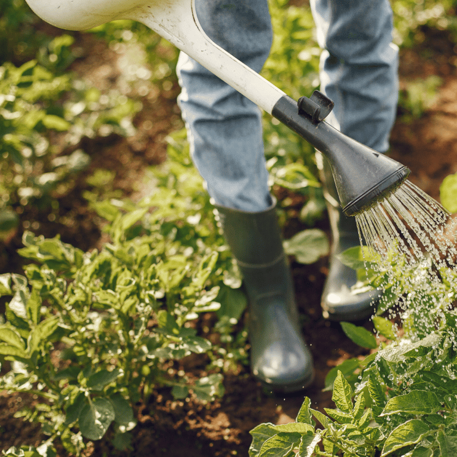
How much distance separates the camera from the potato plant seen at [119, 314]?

Roughly 40.0 in.

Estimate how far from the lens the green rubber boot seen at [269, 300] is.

Its depth is about 47.9 in.

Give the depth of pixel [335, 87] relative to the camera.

Around 46.7 in.

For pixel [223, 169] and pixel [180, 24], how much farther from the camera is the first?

7.1 in behind.

